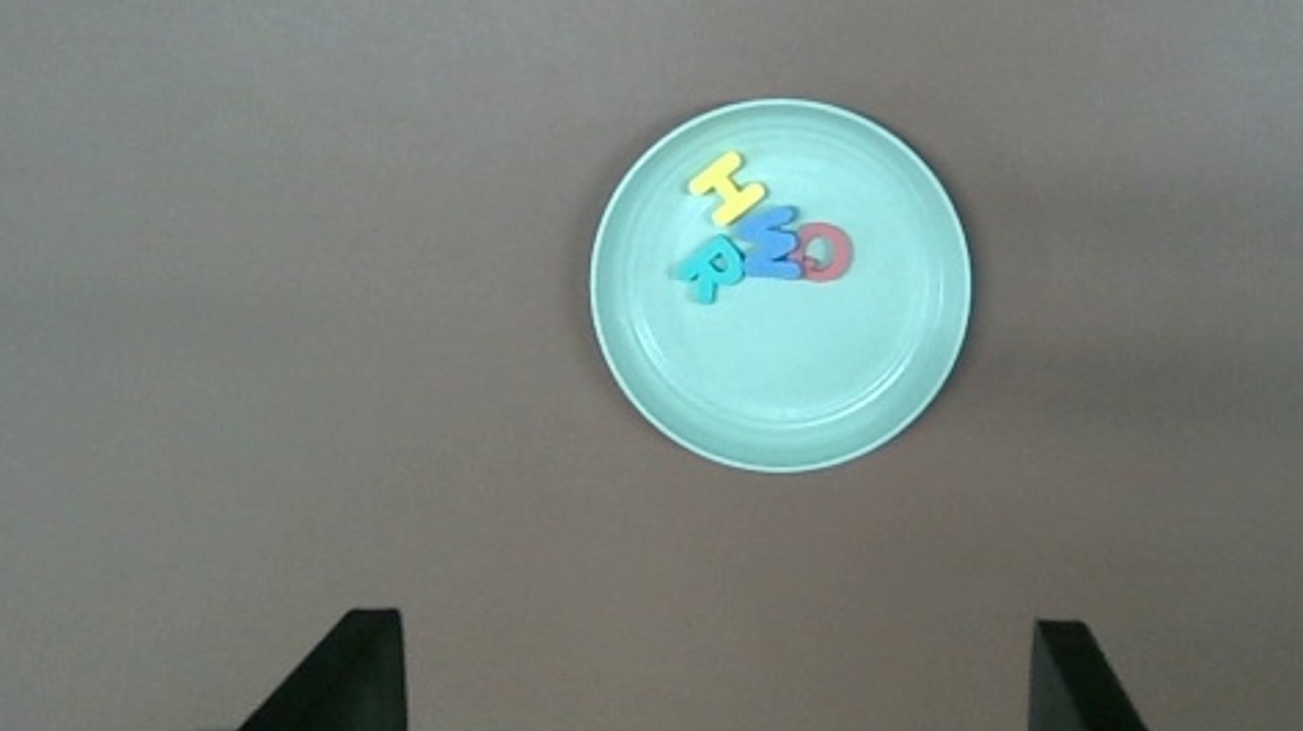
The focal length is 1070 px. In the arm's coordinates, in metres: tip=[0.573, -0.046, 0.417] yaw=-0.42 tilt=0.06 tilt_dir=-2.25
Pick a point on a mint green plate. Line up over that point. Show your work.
Mint green plate: pixel (787, 375)
Spot straight below the gripper: (779, 273)
Offset right in the image ≈ 0.003 m
Offset up in the image ≈ -0.058 m
Image right, in the arm's axes = (cos(yaw), sin(yaw)) = (cos(-0.42), sin(-0.42)) = (0.913, -0.408)
Image up, in the arm's axes = (-sin(yaw), cos(yaw)) = (0.408, 0.913)
Move = offset right · image right + offset up · image up = 0.003 · (0.913, -0.408) + (-0.058) · (0.408, 0.913) = (-0.021, -0.054) m
Target = tip + move = (0.573, -0.046) + (-0.021, -0.054) = (0.552, -0.100) m
Distance to move = √((-0.021)² + (-0.054)²) = 0.058 m
Lined up before moving (within 0.02 m)? 0.058 ≥ 0.02, so no
